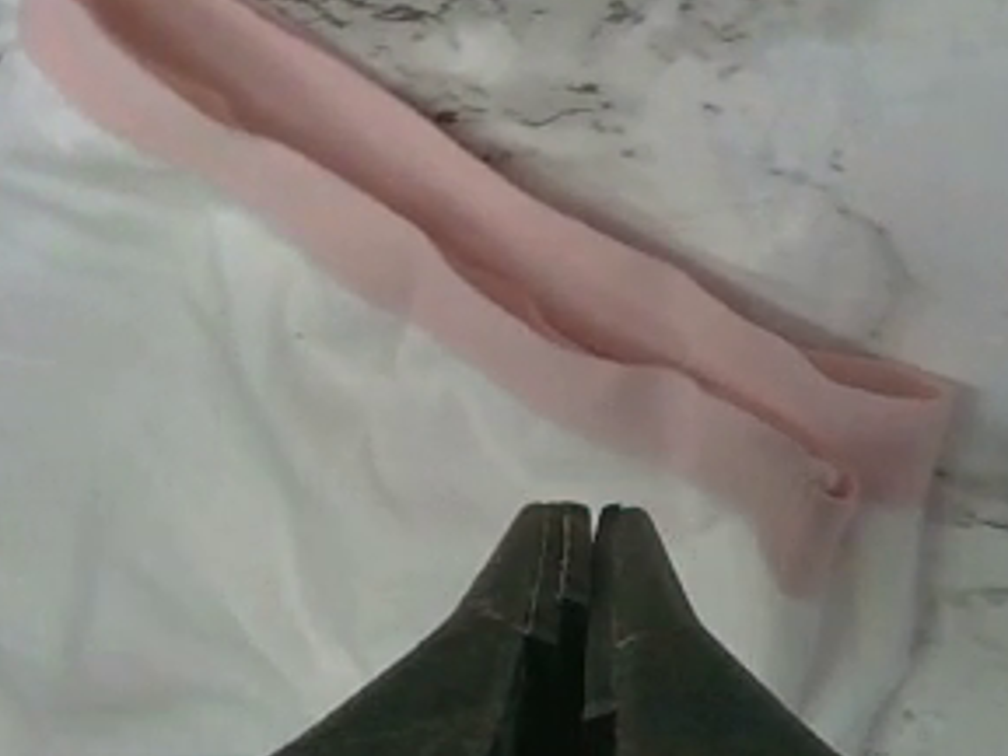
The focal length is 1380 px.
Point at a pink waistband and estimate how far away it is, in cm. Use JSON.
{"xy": [596, 330], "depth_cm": 18.2}
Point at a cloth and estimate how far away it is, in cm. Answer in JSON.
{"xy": [264, 355], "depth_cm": 20.7}
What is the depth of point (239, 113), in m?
0.193
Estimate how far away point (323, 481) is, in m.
0.211
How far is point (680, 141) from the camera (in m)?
0.173
